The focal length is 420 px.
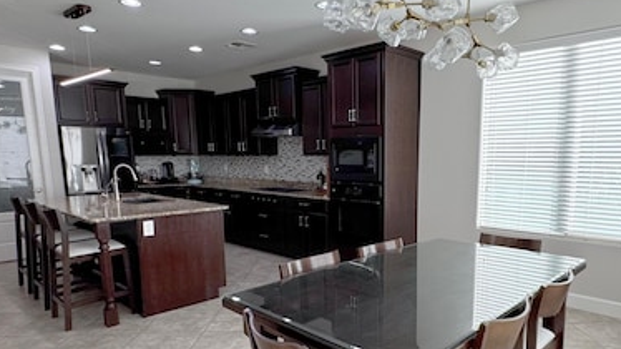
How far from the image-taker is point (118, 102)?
6967mm

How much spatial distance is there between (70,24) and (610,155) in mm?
5220

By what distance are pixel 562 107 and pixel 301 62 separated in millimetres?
3611

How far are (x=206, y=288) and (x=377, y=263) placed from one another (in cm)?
224

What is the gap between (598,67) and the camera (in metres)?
3.26

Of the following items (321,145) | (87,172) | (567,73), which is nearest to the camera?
(567,73)

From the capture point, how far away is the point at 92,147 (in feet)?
21.5

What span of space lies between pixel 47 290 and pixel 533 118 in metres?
4.57

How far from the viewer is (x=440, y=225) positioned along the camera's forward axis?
4.32 m

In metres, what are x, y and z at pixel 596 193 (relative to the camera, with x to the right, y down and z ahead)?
(2.40, 0.16, 3.25)

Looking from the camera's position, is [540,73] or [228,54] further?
[228,54]

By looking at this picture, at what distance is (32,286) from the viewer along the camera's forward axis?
14.5 feet

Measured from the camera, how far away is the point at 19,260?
186 inches

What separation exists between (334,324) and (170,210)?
2.64 meters

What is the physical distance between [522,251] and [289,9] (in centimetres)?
295

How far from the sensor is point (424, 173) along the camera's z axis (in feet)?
14.7

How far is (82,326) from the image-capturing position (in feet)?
11.4

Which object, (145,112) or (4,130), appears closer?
(4,130)

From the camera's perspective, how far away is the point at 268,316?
1.55 m

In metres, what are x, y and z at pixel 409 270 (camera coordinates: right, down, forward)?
(0.53, 0.50, 2.12)

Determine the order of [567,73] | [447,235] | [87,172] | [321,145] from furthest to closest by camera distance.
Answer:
1. [87,172]
2. [321,145]
3. [447,235]
4. [567,73]

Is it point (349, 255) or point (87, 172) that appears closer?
point (349, 255)

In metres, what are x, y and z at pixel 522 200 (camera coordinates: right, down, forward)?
(1.99, 0.24, 3.73)
